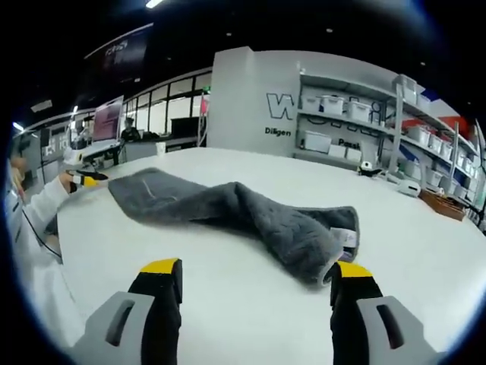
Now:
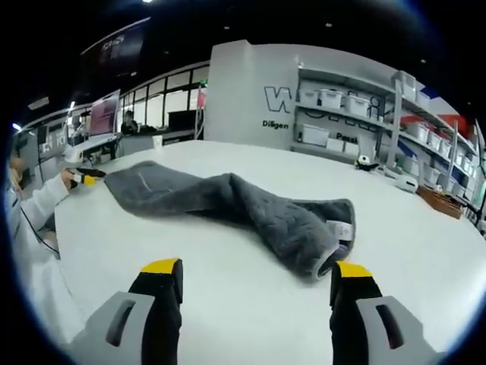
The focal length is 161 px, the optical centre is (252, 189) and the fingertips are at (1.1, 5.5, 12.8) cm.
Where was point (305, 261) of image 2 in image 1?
[310, 269]
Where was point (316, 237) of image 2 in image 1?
[321, 244]
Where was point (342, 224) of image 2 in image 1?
[346, 231]
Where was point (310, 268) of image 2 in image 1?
[316, 275]
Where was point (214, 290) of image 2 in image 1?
[217, 296]
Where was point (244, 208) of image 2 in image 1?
[248, 216]
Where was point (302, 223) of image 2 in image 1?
[307, 231]
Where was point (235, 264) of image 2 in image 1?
[239, 271]
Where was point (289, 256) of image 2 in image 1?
[294, 263]
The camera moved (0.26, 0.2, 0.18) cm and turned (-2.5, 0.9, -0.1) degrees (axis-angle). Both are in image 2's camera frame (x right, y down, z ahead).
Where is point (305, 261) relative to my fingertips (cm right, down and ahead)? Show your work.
Match in image 1: (310, 269)
Lens distortion: too large to triangulate
Depth ≈ 17.6 cm
Right of the camera ≈ 6.6 cm
Down from the camera ≈ 8.9 cm
From the fingertips = (right, down, depth) − fingertips = (6.6, 8.9, 17.6) − (1.1, 5.5, 12.8) = (5.5, 3.4, 4.8) cm
Between the fingers? no
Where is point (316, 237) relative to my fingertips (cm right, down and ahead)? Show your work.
Match in image 1: (321, 244)
Lens distortion: too large to triangulate
Depth ≈ 18.0 cm
Right of the camera ≈ 7.9 cm
Down from the camera ≈ 5.9 cm
From the fingertips = (right, down, depth) − fingertips = (7.9, 5.9, 18.0) − (1.1, 5.5, 12.8) = (6.8, 0.4, 5.2) cm
Between the fingers? no
